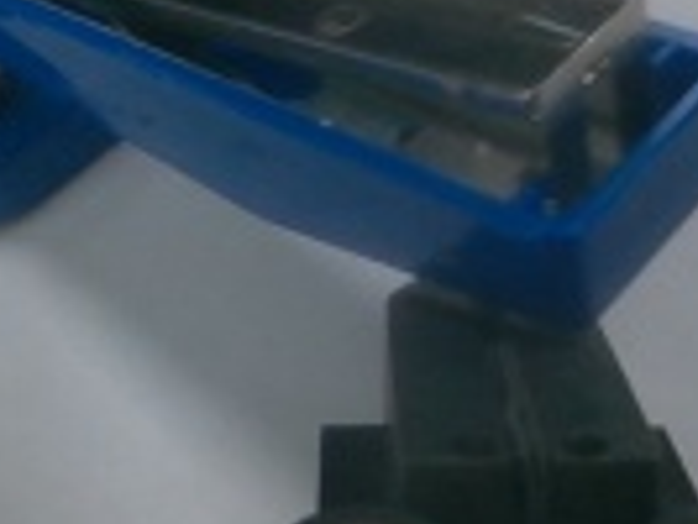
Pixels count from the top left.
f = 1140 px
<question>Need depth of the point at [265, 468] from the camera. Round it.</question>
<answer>about 0.13 meters</answer>
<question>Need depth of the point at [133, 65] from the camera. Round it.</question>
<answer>about 0.10 meters</answer>
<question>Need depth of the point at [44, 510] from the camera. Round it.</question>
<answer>about 0.13 meters</answer>
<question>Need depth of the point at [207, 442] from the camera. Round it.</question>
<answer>about 0.13 meters</answer>
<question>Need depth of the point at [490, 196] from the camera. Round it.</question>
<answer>about 0.08 meters</answer>
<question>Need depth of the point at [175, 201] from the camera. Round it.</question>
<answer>about 0.15 meters</answer>
